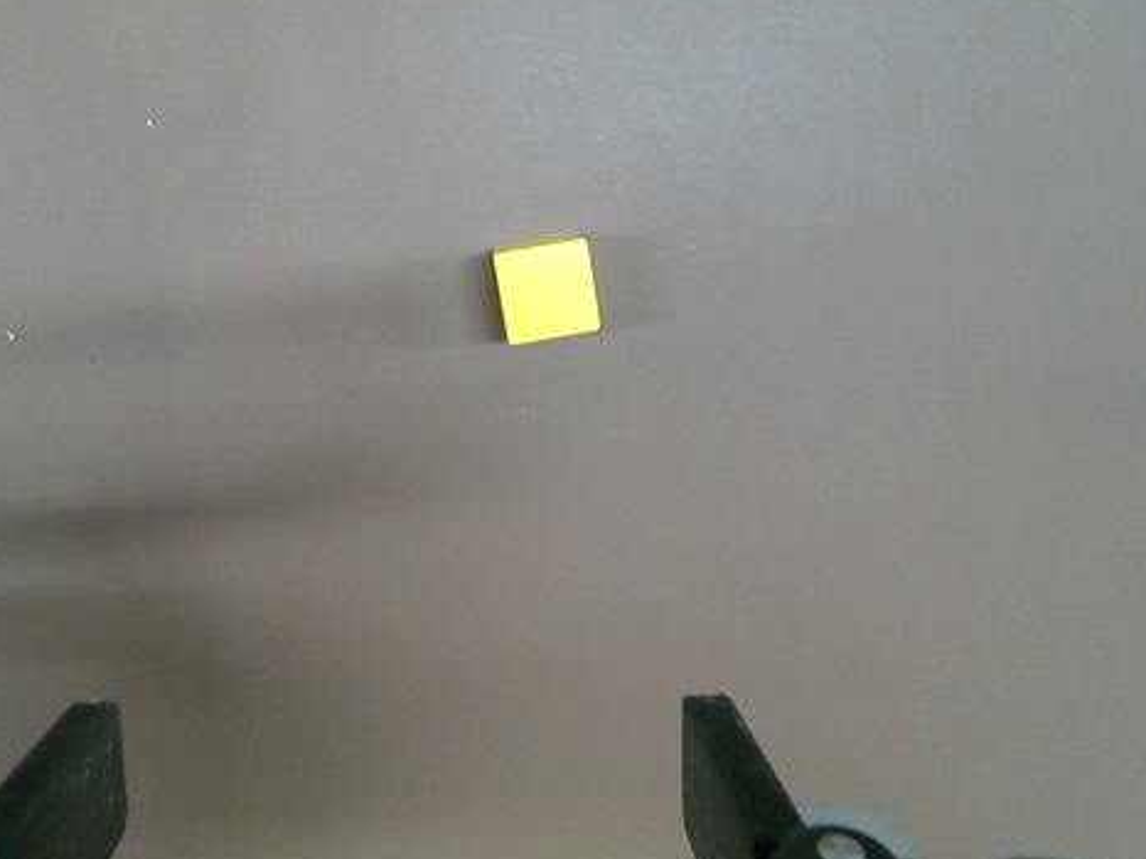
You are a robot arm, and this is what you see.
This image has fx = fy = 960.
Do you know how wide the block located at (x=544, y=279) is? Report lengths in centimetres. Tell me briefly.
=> The breadth of the block located at (x=544, y=279) is about 5.2 cm.
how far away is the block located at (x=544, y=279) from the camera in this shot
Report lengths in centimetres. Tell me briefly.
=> From the viewpoint of this photo, the block located at (x=544, y=279) is 51.5 cm away.
